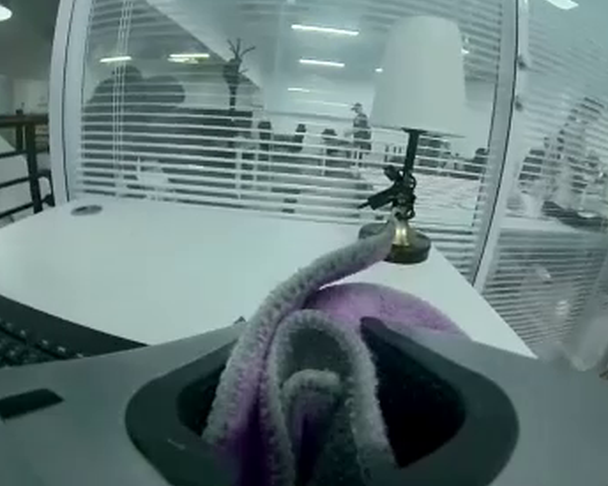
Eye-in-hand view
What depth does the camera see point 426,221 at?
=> 58 centimetres
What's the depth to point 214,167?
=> 55 centimetres
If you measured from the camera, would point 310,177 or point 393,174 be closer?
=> Point 393,174
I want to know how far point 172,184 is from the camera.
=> 57 centimetres
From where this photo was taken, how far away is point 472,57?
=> 42 centimetres
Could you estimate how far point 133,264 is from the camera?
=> 34 centimetres
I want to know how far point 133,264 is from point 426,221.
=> 58 centimetres
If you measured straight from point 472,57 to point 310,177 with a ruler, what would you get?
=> 45 centimetres
